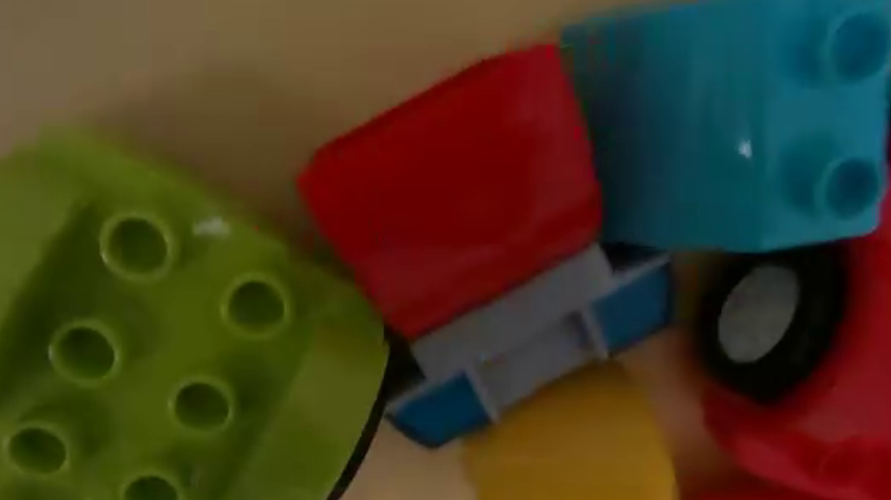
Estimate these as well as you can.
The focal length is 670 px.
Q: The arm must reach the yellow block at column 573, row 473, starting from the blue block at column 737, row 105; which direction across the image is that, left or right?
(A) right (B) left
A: (B) left
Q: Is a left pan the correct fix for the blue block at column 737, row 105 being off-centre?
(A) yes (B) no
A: (B) no
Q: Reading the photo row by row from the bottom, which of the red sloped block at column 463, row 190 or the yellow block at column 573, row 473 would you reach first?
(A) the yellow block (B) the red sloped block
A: (A) the yellow block
